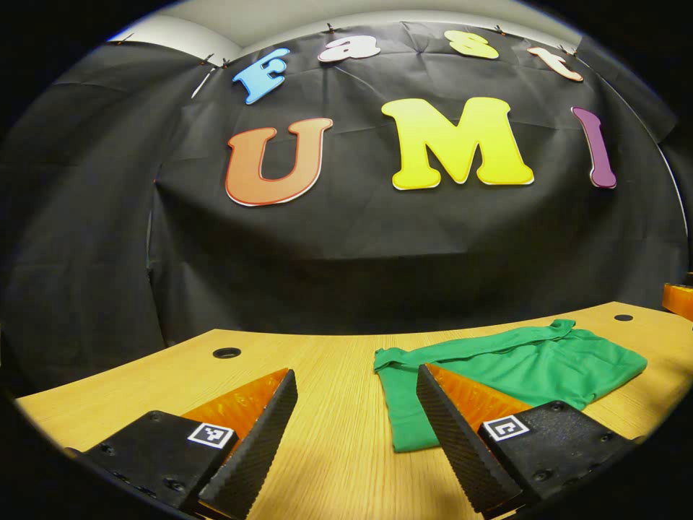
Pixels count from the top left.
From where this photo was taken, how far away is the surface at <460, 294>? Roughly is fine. 488 millimetres.
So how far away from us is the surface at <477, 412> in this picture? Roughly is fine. 69 millimetres.
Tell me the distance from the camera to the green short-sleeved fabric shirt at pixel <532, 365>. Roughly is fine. 232 millimetres.
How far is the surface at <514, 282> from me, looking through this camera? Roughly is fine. 460 millimetres.
